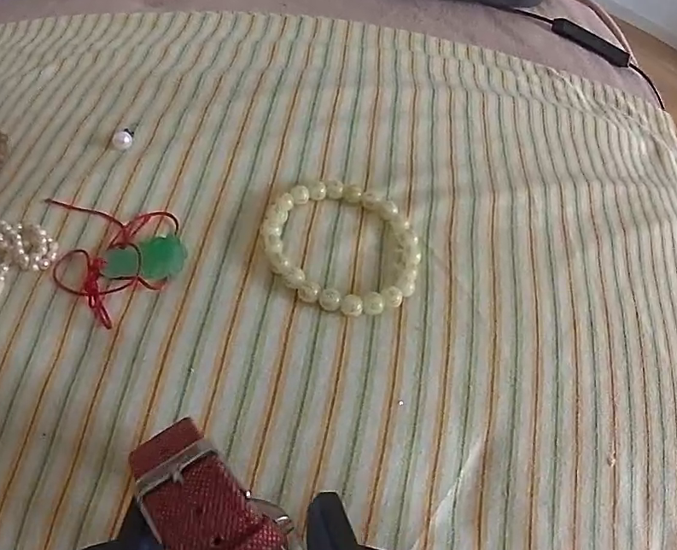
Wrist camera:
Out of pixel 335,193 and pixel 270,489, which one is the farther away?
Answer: pixel 335,193
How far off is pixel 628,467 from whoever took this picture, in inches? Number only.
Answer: 6.6
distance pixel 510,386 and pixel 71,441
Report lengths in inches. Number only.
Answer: 5.9
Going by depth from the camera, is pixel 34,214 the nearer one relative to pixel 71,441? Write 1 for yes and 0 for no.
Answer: 0
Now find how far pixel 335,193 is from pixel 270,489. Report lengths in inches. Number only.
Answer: 4.7
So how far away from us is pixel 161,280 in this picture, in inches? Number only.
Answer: 7.0
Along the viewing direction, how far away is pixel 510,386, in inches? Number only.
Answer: 7.0
